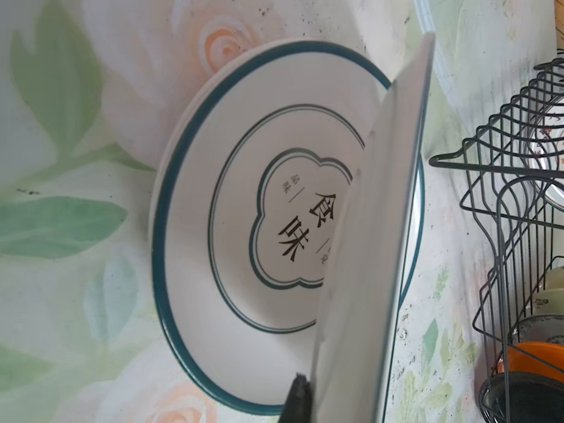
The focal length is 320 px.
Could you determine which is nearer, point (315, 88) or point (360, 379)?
point (360, 379)

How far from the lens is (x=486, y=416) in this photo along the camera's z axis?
0.401m

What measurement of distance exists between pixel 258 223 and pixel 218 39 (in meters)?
0.083

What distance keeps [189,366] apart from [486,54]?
0.366m

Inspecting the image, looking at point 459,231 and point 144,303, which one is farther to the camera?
point 459,231

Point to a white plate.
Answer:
(384, 207)

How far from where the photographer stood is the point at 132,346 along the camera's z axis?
0.157 metres

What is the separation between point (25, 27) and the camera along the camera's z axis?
12.2 cm

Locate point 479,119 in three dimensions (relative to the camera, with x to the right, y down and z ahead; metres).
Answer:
(0.207, -0.090, 0.316)

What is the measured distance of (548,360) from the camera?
346mm

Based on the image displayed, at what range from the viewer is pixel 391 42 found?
225 millimetres

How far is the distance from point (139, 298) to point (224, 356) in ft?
0.154

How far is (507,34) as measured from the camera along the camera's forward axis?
12.96 inches

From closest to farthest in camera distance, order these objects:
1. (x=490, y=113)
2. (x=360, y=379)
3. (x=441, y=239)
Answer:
(x=360, y=379) < (x=441, y=239) < (x=490, y=113)

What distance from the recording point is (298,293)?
17.5 centimetres

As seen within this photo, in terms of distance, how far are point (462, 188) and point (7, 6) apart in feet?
1.120

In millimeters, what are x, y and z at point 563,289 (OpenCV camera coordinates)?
(392, 101, 405)

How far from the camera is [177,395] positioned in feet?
0.564
